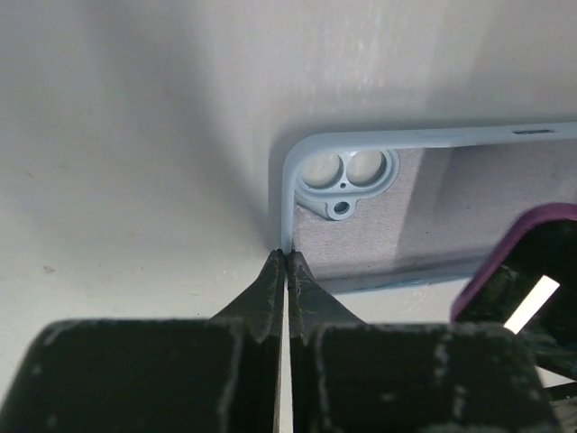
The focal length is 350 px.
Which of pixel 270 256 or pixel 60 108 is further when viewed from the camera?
pixel 270 256

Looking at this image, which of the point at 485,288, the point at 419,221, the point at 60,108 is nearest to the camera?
the point at 60,108

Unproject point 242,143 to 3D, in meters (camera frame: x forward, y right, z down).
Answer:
(0.123, -0.016, -0.026)

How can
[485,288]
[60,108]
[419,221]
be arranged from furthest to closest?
1. [419,221]
2. [485,288]
3. [60,108]

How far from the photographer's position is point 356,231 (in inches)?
5.97

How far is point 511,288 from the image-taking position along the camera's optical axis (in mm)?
122

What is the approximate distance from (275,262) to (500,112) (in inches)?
4.14

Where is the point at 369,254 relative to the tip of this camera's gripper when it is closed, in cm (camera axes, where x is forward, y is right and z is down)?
(1.2, 3.8, -0.1)

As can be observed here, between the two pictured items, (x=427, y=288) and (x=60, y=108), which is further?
(x=427, y=288)

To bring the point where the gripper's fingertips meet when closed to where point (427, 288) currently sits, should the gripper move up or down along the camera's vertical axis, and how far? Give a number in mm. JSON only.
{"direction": "down", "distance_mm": 19}

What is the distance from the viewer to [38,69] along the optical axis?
0.327ft

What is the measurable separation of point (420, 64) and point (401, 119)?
0.063 ft

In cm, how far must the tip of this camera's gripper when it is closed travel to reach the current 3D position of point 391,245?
5.0

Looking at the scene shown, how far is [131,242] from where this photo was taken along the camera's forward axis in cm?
13.5

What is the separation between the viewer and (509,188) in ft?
0.503

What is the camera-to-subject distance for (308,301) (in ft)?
0.302

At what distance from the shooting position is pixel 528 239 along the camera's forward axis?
0.366 ft

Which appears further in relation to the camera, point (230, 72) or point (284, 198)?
point (284, 198)

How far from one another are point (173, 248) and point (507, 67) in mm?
143

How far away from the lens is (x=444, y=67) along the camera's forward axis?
0.122 meters

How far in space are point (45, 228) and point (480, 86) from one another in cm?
16.6

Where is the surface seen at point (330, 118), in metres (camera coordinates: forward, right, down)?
(0.124, 0.015, -0.035)

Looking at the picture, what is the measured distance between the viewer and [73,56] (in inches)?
3.93

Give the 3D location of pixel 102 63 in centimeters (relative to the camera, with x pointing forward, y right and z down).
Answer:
(10.2, -5.4, -4.5)

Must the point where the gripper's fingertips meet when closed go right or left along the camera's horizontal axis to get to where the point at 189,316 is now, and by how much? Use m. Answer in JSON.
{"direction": "left", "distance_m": 0.044}

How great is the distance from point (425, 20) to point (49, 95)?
11.8cm

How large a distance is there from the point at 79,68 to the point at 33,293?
0.301ft
